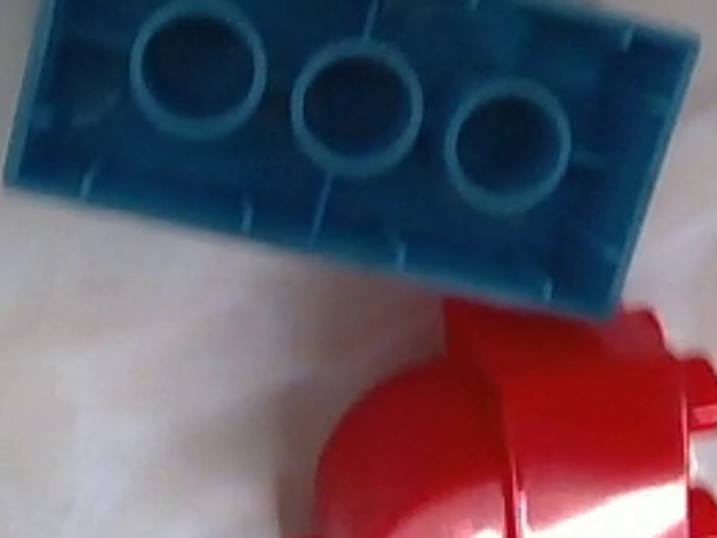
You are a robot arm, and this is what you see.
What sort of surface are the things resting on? They are resting on a pale, whitish surface with soft, blurry shading.
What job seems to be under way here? No action is clearly under way, though the camera may be close in to handle the toy pieces.
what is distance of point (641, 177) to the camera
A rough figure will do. 0.11 meters
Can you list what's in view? an upside-down blue toy brick and a shiny red plastic piece
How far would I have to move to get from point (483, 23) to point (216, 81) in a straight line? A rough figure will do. 0.03 meters
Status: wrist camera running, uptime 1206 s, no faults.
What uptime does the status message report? The reported uptime is 1206 s.
